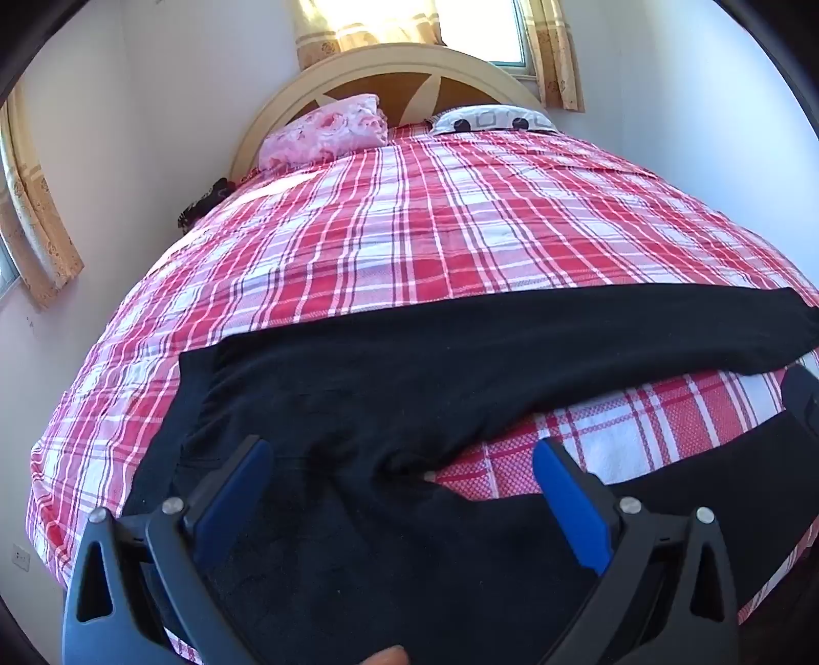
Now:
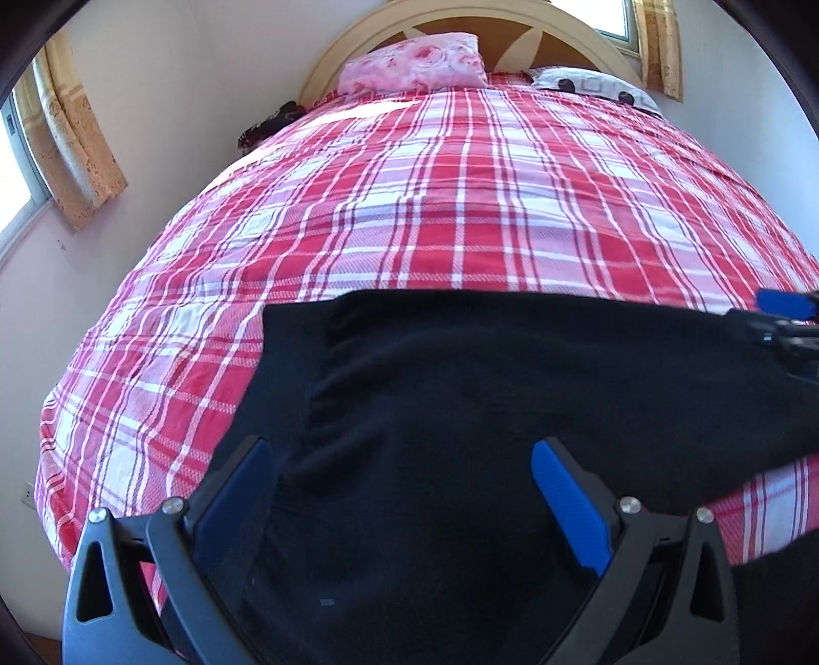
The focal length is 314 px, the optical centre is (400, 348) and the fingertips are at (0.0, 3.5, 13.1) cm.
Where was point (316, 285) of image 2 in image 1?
[215, 338]
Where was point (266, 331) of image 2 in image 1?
[181, 371]
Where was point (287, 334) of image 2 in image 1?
[192, 370]
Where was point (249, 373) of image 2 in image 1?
[171, 398]
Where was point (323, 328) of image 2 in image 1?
[211, 364]
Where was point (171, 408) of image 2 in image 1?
[128, 427]
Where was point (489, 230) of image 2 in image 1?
[328, 279]
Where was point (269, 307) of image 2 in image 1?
[183, 355]
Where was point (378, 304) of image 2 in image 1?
[241, 343]
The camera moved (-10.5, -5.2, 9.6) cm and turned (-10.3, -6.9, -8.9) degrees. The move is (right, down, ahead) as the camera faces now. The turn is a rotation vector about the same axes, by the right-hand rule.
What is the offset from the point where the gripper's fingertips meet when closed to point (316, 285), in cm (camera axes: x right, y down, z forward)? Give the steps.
Match in image 1: (215, 338)
Lens distortion: too large to triangulate
Depth: about 25.3 cm
Right of the camera: about -7.1 cm
Down from the camera: about -5.3 cm
From the fingertips = (right, down, depth) - fingertips = (-7.1, -5.3, 25.3) - (0.0, 3.5, 13.1) = (-7.1, -8.8, 12.2) cm
Between the fingers? no
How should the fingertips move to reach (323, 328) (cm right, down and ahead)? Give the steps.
Match in image 1: (211, 364)
Lens distortion: too large to triangulate
Depth: about 20.2 cm
Right of the camera: about -5.1 cm
Down from the camera: about -1.4 cm
From the fingertips = (right, down, depth) - fingertips = (-5.1, -1.4, 20.2) - (0.0, 3.5, 13.1) = (-5.1, -4.9, 7.1) cm
Between the fingers? no
